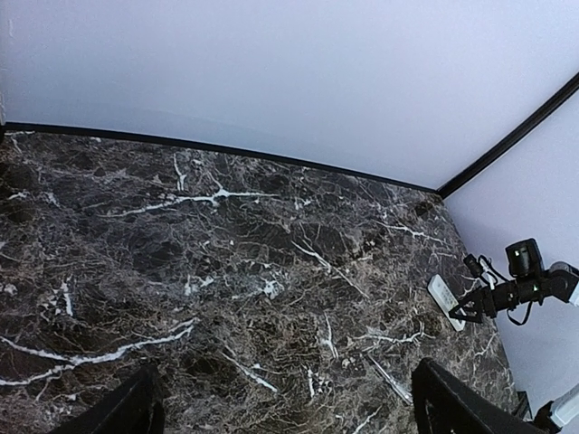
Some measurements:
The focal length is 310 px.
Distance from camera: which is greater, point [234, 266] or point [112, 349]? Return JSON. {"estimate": "point [234, 266]"}
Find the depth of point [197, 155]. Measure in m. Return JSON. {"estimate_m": 0.486}
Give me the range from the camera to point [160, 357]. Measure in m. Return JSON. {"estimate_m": 0.303}
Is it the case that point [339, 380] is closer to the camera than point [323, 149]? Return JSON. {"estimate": true}
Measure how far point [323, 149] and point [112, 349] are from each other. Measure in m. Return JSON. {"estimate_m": 0.526}
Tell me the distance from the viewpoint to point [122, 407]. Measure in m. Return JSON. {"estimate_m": 0.065}
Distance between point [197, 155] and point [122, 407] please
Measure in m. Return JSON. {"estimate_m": 0.458}
